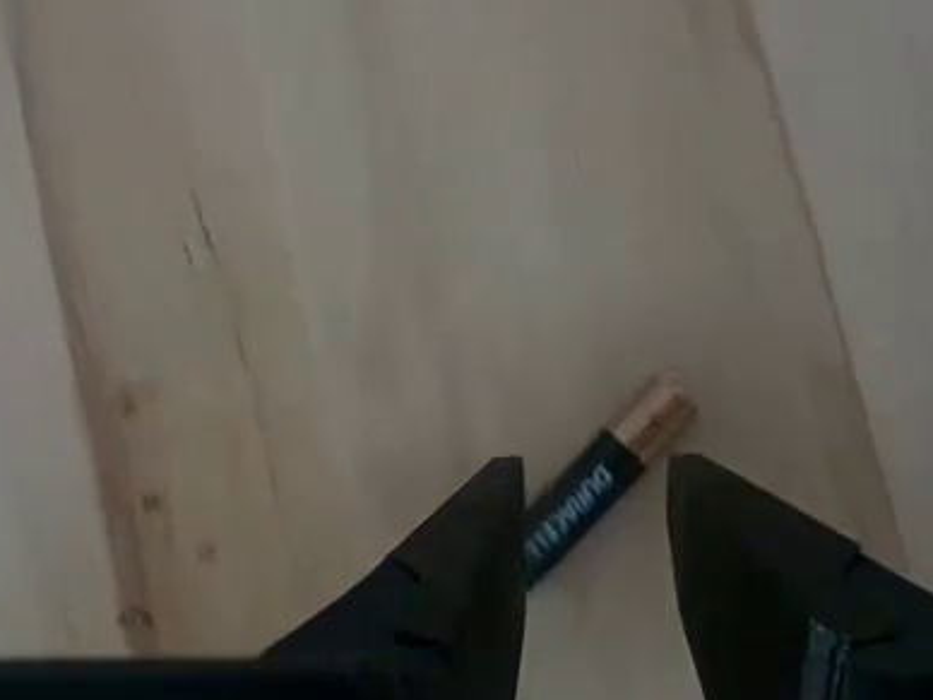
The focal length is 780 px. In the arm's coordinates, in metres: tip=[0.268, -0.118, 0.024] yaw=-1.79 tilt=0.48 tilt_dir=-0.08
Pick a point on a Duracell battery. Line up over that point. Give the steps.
Duracell battery: pixel (583, 494)
Going straight down, the gripper lands at: (585, 487)
Offset right in the picture: about -0.001 m
Offset up in the picture: about -0.001 m
Picture right, in the arm's axes = (cos(yaw), sin(yaw)) = (cos(-1.79), sin(-1.79)) = (-0.217, -0.976)
Picture up, in the arm's axes = (-sin(yaw), cos(yaw)) = (0.976, -0.217)
Move = offset right * picture right + offset up * picture up = -0.001 * (-0.217, -0.976) + (-0.001) * (0.976, -0.217) = (-0.001, 0.001) m
Goal = tip + move = (0.268, -0.118) + (-0.001, 0.001) = (0.267, -0.117) m
Length of the move = sqrt((-0.001)^2 + 0.001^2) = 0.001 m
Lined up already (within 0.02 m)? 0.001 < 0.02, so yes
